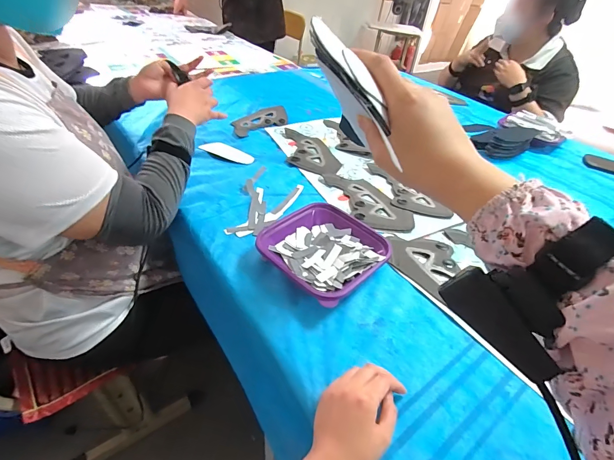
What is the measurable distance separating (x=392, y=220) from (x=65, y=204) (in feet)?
1.69

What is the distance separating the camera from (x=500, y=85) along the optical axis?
1.09 meters

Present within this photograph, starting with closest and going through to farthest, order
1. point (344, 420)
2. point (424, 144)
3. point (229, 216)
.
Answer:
point (424, 144)
point (344, 420)
point (229, 216)

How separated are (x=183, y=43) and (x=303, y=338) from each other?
1.19 meters

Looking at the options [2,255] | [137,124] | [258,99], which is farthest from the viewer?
[258,99]

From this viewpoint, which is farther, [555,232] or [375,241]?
[375,241]

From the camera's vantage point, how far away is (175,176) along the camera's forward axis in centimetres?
56.6

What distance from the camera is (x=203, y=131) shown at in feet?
2.62

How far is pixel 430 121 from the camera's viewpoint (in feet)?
0.78

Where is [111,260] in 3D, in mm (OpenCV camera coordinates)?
(-345, 55, 586)

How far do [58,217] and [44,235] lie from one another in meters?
0.04

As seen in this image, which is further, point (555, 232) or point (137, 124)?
point (137, 124)

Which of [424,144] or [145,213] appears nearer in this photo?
[424,144]

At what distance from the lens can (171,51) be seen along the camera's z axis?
1146 mm

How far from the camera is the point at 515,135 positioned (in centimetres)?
82.0

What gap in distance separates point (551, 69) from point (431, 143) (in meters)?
1.10

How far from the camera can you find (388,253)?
1.727 feet

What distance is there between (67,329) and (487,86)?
134.8 cm

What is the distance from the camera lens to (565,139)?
35.32 inches

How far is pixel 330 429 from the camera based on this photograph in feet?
1.13

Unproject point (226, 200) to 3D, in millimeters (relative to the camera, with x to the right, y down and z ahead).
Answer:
(-156, -59, 646)

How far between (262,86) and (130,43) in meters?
0.52

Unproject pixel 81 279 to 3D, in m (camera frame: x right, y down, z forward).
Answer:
(-0.375, 0.082, 0.551)
